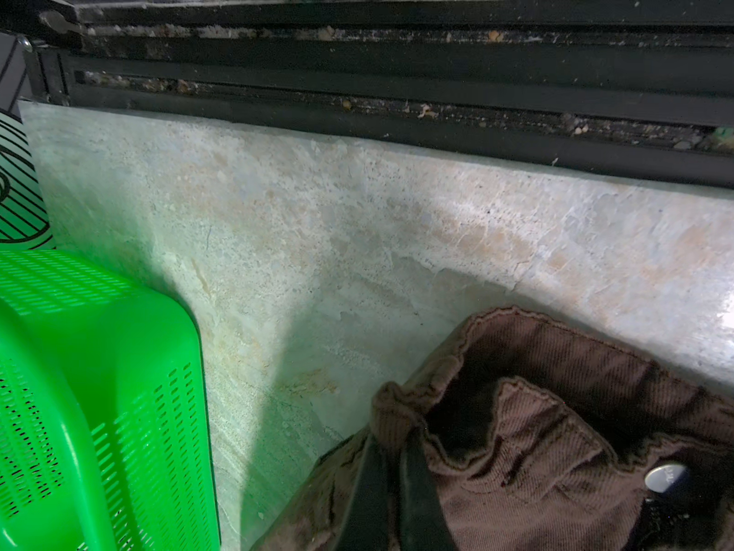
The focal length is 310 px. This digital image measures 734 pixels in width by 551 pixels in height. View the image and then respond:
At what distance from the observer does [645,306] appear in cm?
11.5

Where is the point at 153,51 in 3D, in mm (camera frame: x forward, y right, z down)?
(265, -172, -171)

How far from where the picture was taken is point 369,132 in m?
0.17

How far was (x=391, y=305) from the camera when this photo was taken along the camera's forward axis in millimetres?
170

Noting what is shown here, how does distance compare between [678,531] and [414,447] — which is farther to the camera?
[678,531]

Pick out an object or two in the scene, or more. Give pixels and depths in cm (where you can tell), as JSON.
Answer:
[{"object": "green basket", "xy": [83, 381], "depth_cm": 18.1}, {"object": "trousers", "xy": [558, 429]}, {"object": "button", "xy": [665, 476], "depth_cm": 11.7}]

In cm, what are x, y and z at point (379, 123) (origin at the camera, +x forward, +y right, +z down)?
(16.6, 0.8, -7.7)

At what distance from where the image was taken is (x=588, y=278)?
0.401 ft

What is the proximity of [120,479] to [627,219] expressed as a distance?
0.30m

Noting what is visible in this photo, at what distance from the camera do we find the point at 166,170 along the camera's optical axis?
223 millimetres

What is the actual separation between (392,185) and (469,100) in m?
0.05

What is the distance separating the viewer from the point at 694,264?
10.5 centimetres

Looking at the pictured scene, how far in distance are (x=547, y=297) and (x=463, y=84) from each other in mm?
103

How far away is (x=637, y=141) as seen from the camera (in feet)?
0.40

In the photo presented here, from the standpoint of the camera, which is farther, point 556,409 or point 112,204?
point 112,204

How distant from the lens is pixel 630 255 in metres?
0.11

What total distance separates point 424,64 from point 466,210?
9.3cm

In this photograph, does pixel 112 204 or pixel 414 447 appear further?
pixel 112 204
